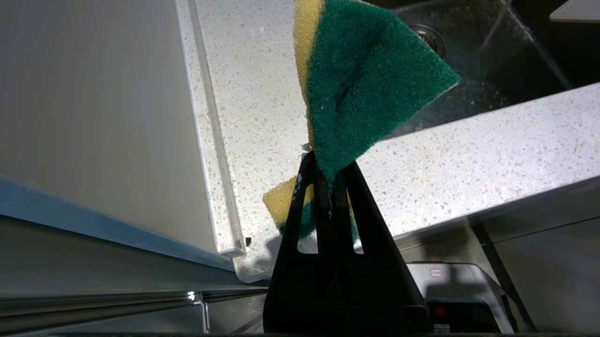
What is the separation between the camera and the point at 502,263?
33.91 inches

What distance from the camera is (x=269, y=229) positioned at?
11.63 inches

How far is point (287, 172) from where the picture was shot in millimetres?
317

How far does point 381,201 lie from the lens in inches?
11.80

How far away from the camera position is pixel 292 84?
0.36m

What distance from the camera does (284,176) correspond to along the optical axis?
0.31m

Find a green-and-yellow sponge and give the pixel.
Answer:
[370,79]

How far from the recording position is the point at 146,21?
27.2 cm

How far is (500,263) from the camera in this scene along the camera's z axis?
86.6 cm
